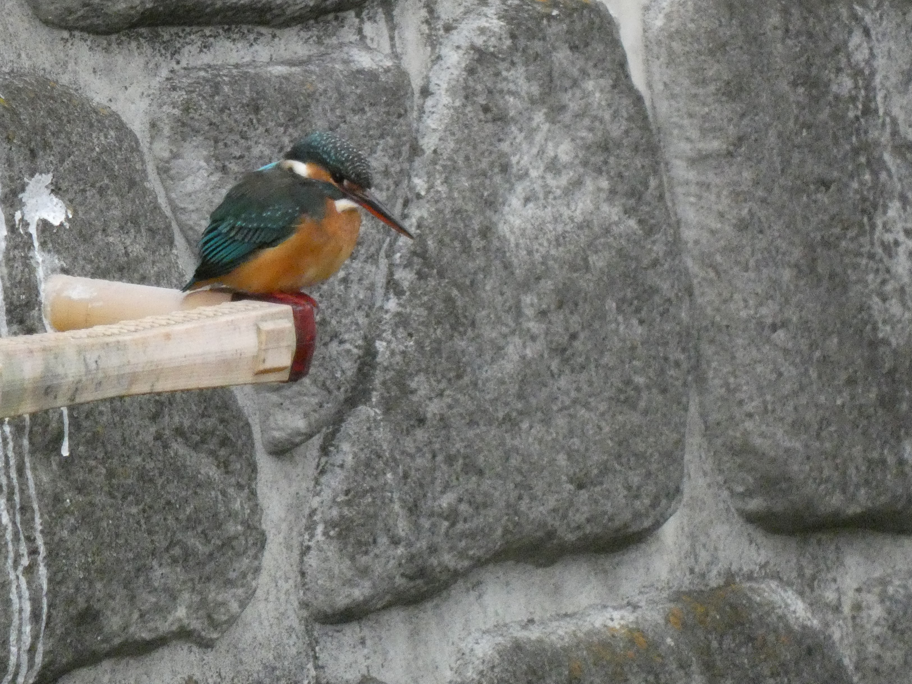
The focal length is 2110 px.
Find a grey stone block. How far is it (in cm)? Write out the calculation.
Pixel: (258, 136)
Endpoints: (269, 65), (332, 420)
Size in pixels = sqrt((332 - 269)**2 + (420 - 65)**2) = 361 px
Actual size ~ 18.5 cm
Depth = focal length * actual size / size in pixels = 2110 * 18.5 / 361 = 108.1 cm
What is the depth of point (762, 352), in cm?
129.0
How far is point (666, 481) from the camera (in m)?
1.252
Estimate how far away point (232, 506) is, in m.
1.042
